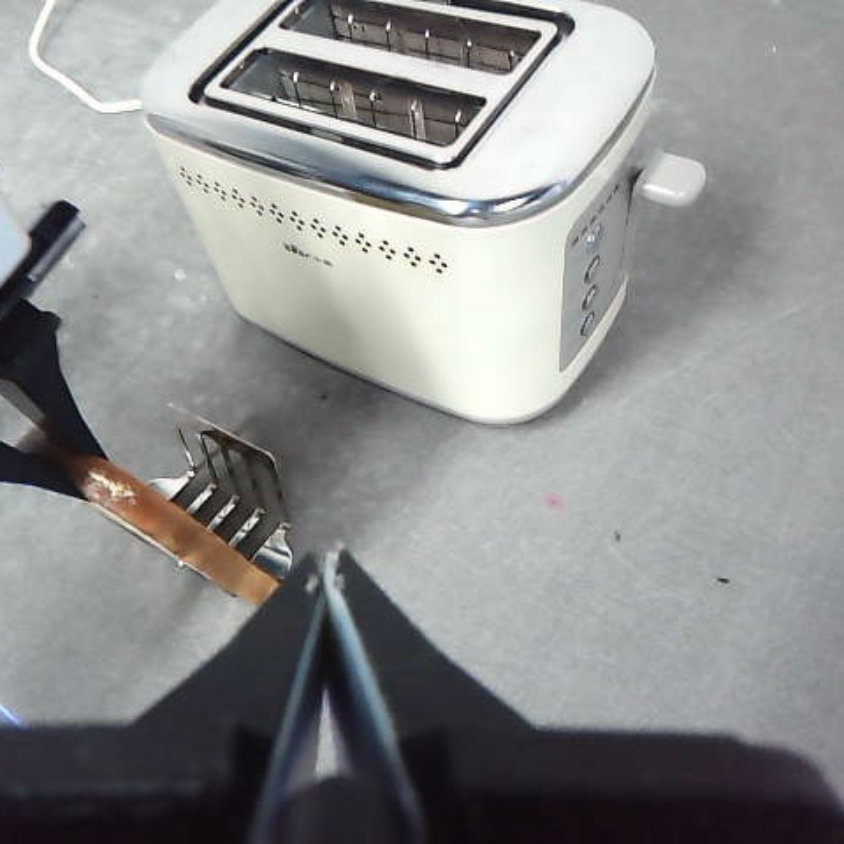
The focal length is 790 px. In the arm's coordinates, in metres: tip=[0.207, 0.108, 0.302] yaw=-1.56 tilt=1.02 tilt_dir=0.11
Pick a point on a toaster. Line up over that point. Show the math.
Toaster: pixel (408, 176)
Where the gripper would land: below the image
Offset right in the image: about 0.018 m
Offset up in the image: about 0.239 m
Image right, in the arm's axes = (cos(yaw), sin(yaw)) = (cos(-1.56), sin(-1.56)) = (0.011, -1.000)
Image up, in the arm's axes = (-sin(yaw), cos(yaw)) = (1.000, 0.011)
Move = offset right * image right + offset up * image up = 0.018 * (0.011, -1.000) + 0.239 * (1.000, 0.011) = (0.239, -0.015) m
Target = tip + move = (0.207, 0.108) + (0.239, -0.015) = (0.446, 0.093) m
Distance to move = sqrt(0.239^2 + (-0.015)^2) = 0.239 m
Lined up before the move (within 0.02 m)? 0.239 >= 0.02, so no
